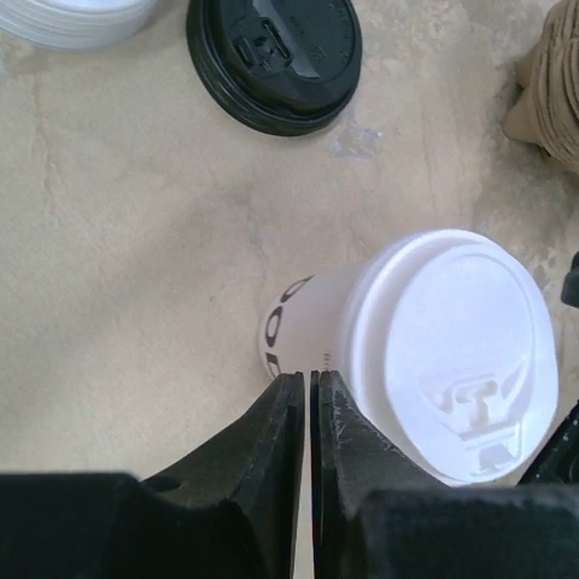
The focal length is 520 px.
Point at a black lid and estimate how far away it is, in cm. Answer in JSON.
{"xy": [274, 47], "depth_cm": 24.4}
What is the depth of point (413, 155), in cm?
31.0
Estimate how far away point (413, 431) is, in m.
0.154
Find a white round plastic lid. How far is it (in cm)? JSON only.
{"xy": [469, 368], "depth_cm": 17.1}
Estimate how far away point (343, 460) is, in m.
0.083
